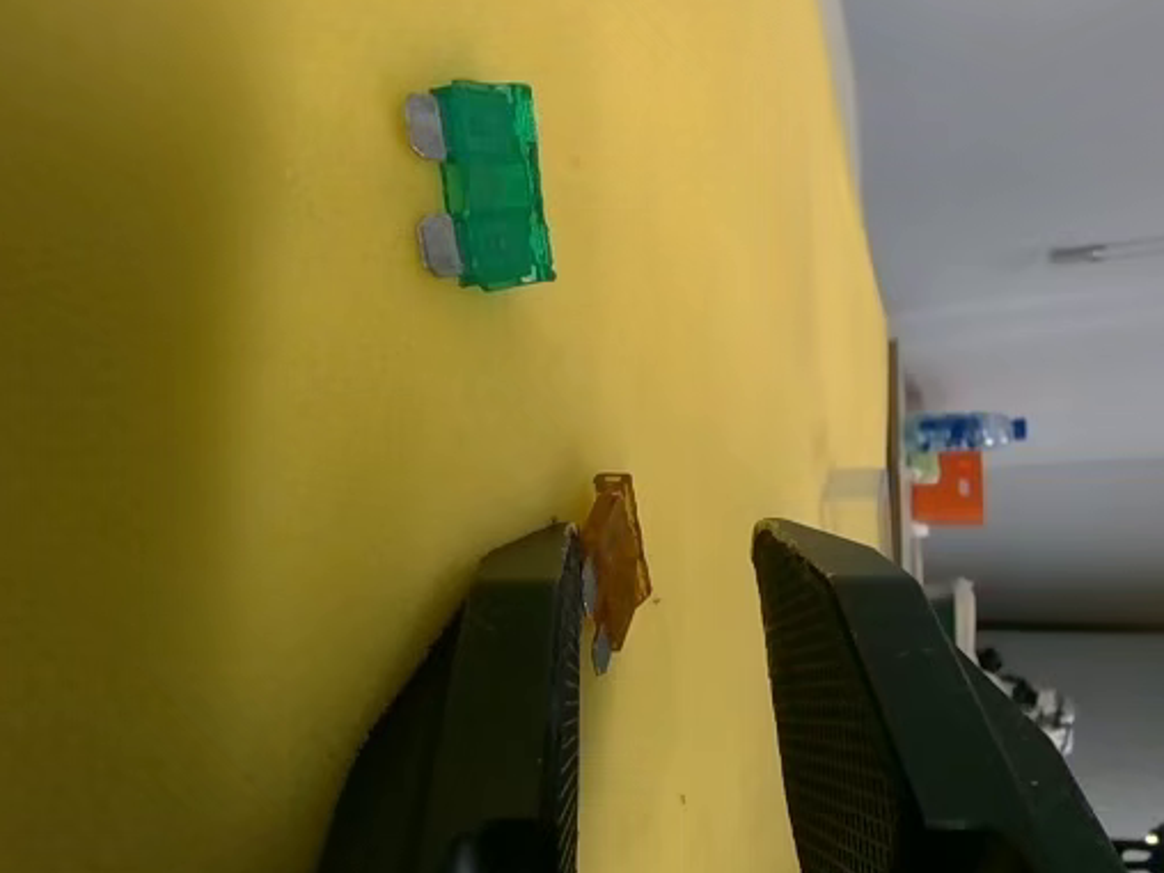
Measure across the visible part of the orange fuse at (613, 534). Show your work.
Real span ≈ 2.1 cm
Edges: (607, 472), (624, 643)
Apparent span = √((624 − 607)² + (643 − 472)²) = 172 px
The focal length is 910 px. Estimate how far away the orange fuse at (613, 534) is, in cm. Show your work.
Depth = focal length × real span ÷ apparent span = 910 × 2.1 ÷ 172 = 11.1 cm
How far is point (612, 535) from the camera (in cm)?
10.5
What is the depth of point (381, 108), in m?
0.083
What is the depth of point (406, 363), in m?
0.085
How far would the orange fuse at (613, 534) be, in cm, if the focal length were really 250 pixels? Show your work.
Depth = focal length × real span ÷ apparent span = 250 × 2.1 ÷ 172 = 3.1 cm
